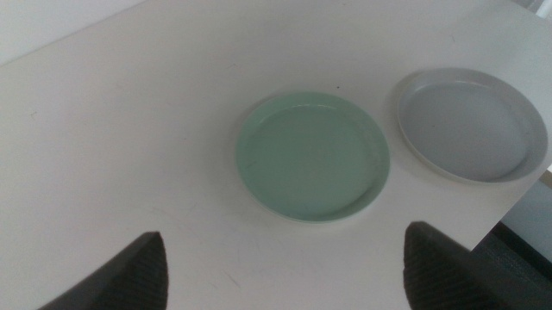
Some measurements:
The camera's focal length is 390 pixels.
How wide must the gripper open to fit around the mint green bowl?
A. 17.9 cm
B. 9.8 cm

A

